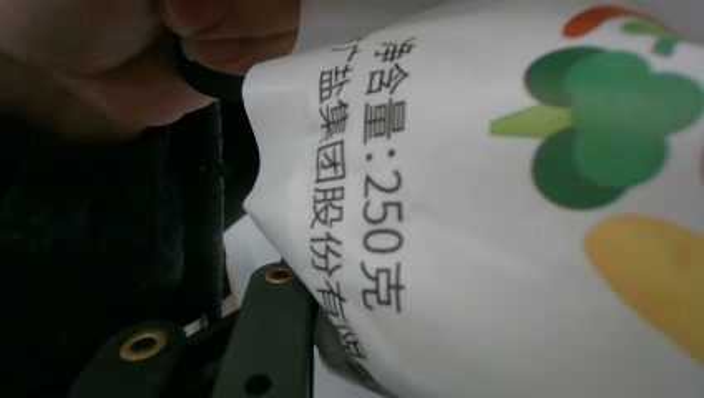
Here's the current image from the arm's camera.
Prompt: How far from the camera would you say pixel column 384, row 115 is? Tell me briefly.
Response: Approximately 70 millimetres.

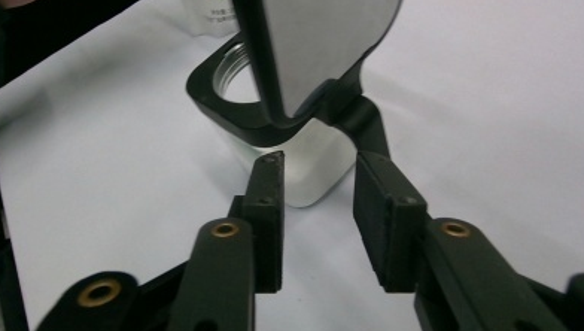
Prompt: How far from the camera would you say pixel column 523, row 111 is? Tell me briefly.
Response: Approximately 198 millimetres.

